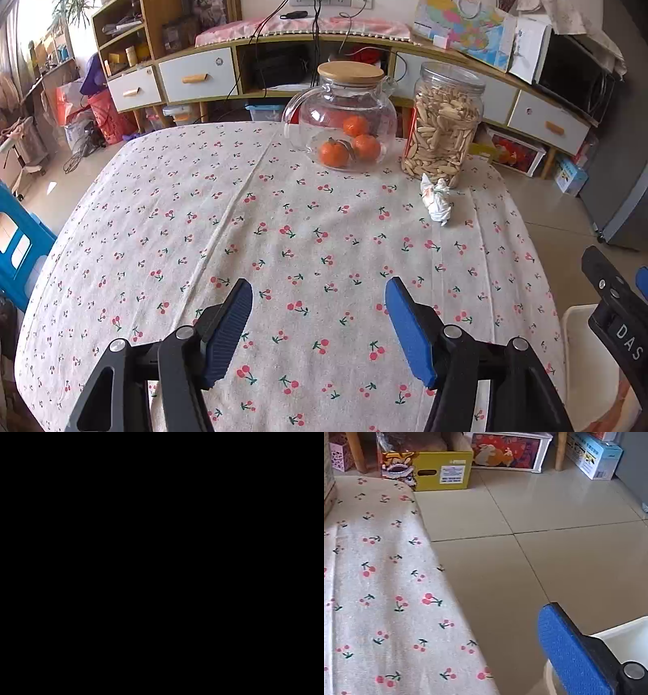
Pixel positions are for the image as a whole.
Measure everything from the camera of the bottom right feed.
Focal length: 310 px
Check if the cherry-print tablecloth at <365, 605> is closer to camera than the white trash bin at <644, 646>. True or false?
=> true
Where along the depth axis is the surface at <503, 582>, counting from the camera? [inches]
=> Looks like 29.0 in.
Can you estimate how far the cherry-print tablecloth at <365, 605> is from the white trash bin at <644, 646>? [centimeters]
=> Looks like 38.5 cm.
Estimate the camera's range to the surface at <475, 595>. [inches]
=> Around 27.2 in.
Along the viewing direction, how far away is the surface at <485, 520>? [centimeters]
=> 87.3 cm.
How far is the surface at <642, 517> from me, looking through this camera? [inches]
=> Somewhere near 43.2 in.
